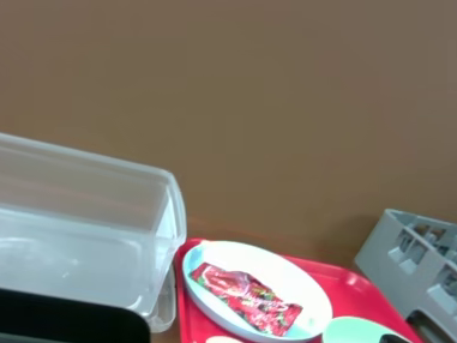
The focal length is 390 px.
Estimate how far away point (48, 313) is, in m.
0.328
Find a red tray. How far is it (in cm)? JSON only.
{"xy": [359, 300], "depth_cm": 53.4}
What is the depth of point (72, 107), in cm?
56.4
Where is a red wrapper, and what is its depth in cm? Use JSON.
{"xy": [252, 300], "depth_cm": 43.7}
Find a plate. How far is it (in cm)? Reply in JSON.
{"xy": [230, 256], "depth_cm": 52.2}
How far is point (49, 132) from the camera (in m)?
0.578
